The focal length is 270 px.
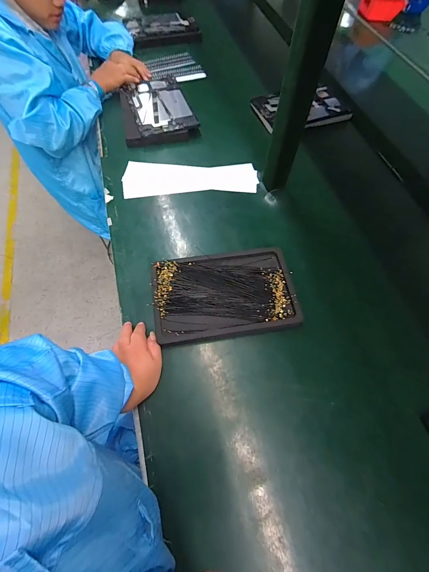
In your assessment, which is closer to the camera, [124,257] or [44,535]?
[44,535]

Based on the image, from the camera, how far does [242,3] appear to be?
1.72 meters

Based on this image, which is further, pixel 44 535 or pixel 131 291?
pixel 131 291

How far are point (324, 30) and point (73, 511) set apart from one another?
0.58 metres

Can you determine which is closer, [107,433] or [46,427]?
[46,427]

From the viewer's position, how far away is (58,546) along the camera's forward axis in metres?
0.17

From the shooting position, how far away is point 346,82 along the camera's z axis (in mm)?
1590

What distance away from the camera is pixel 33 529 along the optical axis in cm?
15.1

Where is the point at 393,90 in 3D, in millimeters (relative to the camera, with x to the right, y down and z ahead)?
(1017, -1115, 1537)

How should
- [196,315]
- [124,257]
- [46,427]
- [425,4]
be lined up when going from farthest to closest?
[425,4], [124,257], [196,315], [46,427]

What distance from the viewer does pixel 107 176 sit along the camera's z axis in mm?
621

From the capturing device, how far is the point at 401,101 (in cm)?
153.6

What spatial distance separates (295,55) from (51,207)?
1523mm

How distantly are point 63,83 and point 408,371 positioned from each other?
102.5 centimetres

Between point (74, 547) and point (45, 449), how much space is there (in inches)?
2.50

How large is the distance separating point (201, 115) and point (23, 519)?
81.8 cm

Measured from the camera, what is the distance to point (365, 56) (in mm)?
1450

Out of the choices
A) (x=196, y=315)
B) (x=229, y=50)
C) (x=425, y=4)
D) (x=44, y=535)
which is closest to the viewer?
(x=44, y=535)

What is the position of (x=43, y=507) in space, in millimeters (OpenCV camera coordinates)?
(-103, 133, 162)

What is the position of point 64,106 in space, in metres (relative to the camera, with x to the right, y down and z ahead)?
(-0.372, -0.443, 0.668)

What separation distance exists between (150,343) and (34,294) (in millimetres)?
1160

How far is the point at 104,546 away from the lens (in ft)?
0.62

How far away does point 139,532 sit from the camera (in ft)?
0.74
